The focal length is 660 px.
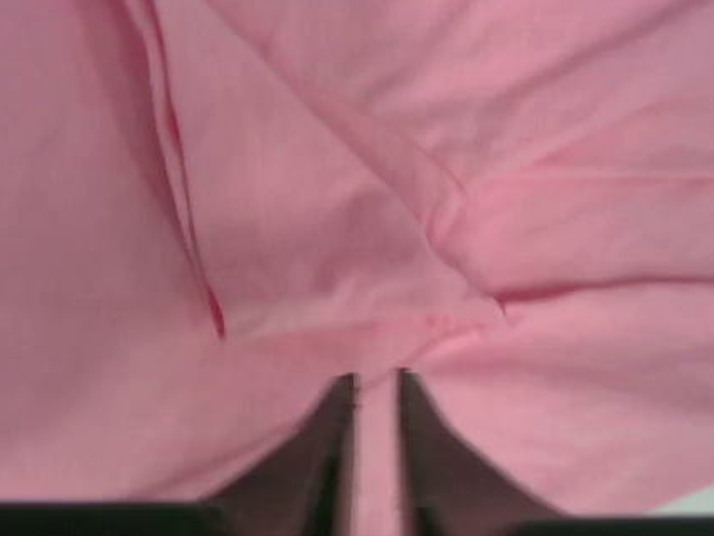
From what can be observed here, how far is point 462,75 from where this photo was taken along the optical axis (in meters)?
0.223

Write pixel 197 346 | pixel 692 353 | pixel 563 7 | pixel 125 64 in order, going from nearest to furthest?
pixel 125 64 → pixel 197 346 → pixel 563 7 → pixel 692 353

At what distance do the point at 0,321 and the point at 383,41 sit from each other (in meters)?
0.140

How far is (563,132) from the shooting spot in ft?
0.787

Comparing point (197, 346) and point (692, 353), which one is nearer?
point (197, 346)

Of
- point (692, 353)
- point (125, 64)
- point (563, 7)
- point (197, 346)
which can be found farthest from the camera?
point (692, 353)

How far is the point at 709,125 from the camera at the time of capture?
0.863 ft

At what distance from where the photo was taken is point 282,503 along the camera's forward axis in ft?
0.254

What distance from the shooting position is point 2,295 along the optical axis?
18.6cm

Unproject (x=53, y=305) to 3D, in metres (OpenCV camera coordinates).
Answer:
(-0.087, 0.011, 0.191)

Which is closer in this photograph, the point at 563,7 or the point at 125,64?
the point at 125,64

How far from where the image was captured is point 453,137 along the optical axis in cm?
22.6

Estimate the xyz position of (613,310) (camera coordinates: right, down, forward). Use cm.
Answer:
(10.4, 1.7, 26.3)

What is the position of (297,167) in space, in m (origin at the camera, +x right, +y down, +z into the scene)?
(-0.018, -0.031, 0.209)

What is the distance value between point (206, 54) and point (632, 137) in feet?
0.524

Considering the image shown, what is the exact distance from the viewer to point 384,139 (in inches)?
8.55

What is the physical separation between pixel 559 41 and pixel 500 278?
86 mm

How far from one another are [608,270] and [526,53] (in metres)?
0.091

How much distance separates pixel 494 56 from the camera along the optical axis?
0.225 metres

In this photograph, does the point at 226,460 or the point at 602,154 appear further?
the point at 602,154

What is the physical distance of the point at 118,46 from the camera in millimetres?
187

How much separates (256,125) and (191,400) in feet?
0.289

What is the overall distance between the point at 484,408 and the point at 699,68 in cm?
15.7
